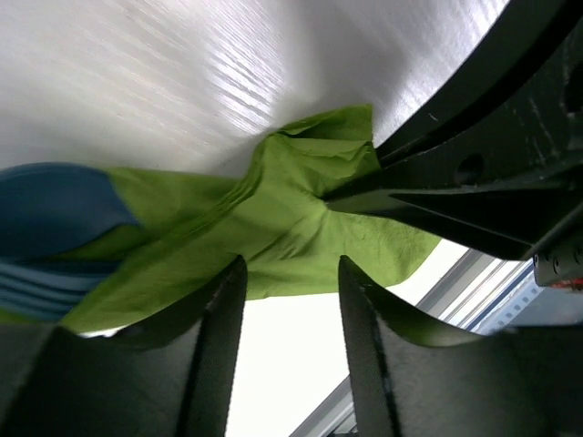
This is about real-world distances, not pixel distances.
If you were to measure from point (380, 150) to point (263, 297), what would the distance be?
3.29 inches

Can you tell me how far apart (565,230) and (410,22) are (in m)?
0.092

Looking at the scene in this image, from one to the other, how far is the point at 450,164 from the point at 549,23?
38 millimetres

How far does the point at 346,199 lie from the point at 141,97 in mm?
82

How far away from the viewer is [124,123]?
11.2 cm

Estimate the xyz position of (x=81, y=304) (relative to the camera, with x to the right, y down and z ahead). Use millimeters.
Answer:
(-71, 30, 120)

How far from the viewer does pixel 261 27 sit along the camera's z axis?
0.114m

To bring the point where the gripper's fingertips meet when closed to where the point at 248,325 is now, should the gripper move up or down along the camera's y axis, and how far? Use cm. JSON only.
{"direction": "down", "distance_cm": 4.0}

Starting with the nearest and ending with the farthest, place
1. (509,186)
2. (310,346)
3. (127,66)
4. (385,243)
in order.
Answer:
1. (509,186)
2. (127,66)
3. (385,243)
4. (310,346)

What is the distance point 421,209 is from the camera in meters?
0.137

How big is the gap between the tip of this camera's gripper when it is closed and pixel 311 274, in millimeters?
28

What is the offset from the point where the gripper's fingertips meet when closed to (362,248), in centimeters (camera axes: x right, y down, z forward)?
(3.7, -0.2, 3.1)

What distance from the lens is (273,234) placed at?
15.0 centimetres

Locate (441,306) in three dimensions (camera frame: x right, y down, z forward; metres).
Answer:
(0.122, 0.073, 0.289)

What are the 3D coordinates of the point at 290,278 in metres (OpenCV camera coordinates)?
(-0.001, 0.028, 0.168)

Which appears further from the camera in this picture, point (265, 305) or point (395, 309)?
point (265, 305)

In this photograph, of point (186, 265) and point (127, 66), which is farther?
point (186, 265)

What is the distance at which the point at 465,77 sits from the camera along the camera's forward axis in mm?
101

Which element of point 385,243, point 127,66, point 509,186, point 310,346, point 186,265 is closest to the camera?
point 509,186

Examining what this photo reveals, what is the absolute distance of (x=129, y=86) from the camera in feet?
0.352

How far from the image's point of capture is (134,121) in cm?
11.3

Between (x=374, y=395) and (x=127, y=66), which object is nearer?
(x=374, y=395)

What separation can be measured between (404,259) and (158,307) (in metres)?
0.128

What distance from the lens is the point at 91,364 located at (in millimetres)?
45

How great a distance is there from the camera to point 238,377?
0.215 meters

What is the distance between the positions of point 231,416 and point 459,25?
0.255 metres

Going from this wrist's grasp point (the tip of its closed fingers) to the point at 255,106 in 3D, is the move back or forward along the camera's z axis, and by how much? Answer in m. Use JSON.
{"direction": "back", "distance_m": 0.022}
